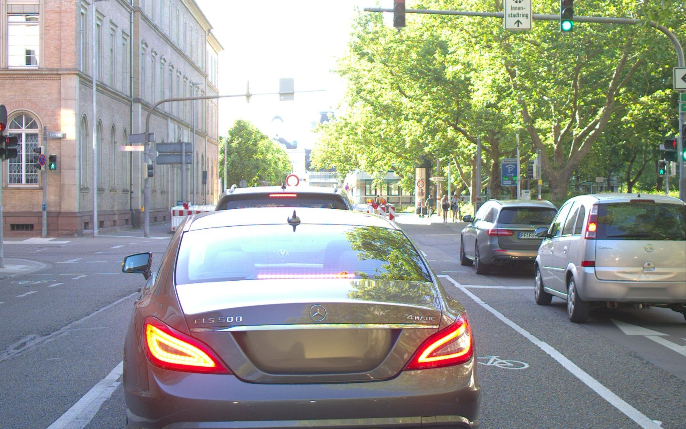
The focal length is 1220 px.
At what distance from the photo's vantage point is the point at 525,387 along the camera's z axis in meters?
9.90

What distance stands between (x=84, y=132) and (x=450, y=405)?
39930 mm

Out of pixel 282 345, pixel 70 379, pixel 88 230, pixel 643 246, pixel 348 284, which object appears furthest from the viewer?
pixel 88 230

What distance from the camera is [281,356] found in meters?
5.71

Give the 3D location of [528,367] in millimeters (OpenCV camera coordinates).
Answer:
(1703, 1410, 11076)

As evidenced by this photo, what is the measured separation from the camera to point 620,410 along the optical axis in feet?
29.0

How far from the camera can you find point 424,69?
6679cm

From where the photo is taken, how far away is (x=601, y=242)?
1449 centimetres

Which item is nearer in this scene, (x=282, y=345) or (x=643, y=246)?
(x=282, y=345)

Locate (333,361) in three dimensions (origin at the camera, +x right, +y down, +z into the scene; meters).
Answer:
(-0.03, 0.71, 5.76)

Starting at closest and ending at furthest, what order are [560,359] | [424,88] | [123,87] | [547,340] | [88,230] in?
[560,359] → [547,340] → [88,230] → [123,87] → [424,88]

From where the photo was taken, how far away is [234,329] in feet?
18.6

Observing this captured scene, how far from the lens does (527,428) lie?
26.5 ft

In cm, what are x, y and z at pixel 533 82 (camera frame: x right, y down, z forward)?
(860, -562, 5444)

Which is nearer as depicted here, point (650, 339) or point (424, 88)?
point (650, 339)

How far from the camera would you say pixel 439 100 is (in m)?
66.3

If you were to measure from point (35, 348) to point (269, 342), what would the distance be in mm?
7713

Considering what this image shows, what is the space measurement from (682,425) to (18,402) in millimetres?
4850

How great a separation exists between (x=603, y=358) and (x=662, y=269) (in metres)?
3.00

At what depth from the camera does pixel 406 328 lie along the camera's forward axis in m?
5.75

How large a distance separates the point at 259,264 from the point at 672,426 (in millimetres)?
3486

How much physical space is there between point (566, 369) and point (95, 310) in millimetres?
7878

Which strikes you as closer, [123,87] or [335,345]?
[335,345]
